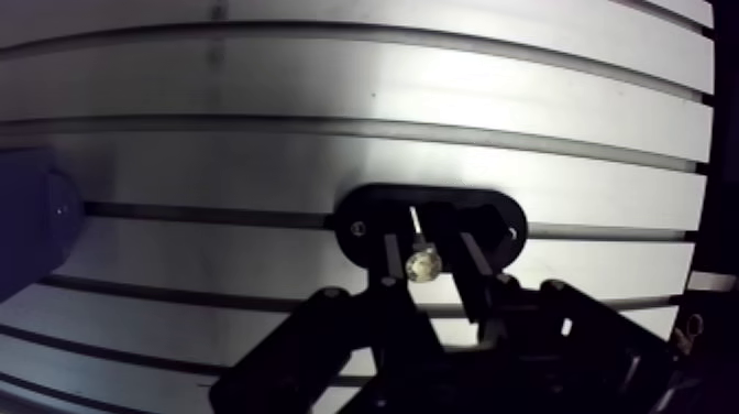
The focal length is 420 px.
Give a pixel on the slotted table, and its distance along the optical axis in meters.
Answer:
(330, 89), 0.207 meters

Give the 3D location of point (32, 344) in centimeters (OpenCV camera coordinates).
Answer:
(-23.9, 9.9, 23.5)

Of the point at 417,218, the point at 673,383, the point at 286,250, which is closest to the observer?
the point at 673,383

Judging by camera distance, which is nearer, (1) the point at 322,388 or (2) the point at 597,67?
(1) the point at 322,388

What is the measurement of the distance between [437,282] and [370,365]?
0.212ft

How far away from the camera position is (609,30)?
0.20m

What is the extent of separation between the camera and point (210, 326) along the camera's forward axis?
234 millimetres

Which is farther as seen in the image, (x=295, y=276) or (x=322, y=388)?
(x=295, y=276)

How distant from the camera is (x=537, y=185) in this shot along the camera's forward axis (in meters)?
0.22

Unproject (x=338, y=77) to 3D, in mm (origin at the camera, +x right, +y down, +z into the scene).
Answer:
(-8, -67, 206)

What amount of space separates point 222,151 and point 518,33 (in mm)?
171

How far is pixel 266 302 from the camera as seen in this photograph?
237 mm

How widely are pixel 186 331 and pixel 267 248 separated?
7.7 centimetres

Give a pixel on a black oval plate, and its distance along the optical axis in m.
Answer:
[488,211], 0.204 m

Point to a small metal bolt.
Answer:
(423,265)

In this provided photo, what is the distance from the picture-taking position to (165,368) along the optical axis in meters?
0.24

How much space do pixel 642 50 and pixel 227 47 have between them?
248mm

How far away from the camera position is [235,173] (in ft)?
0.70

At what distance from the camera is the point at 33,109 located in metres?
0.20

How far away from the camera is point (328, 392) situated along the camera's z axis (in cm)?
24.6
